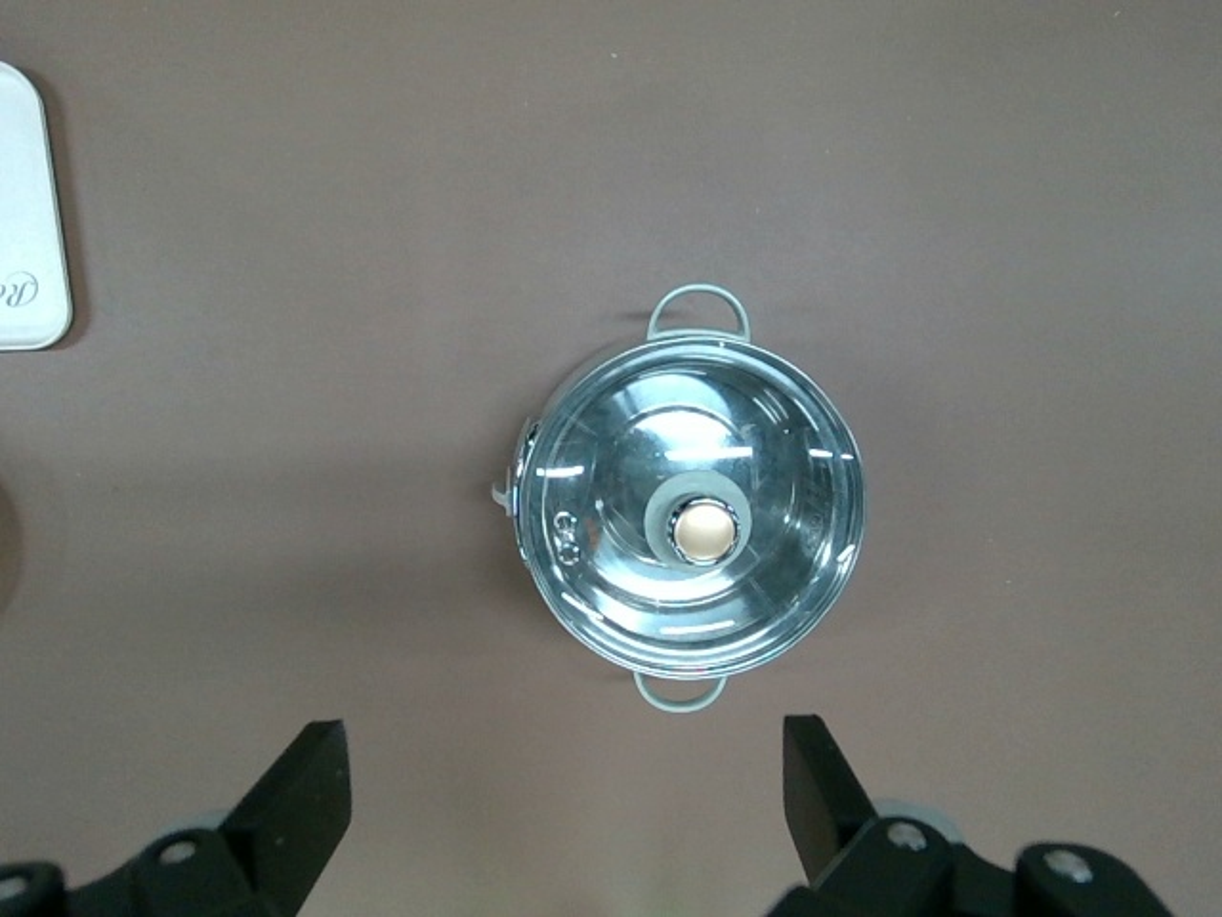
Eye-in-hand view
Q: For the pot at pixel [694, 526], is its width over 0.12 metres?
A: yes
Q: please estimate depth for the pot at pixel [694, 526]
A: 49.1 centimetres
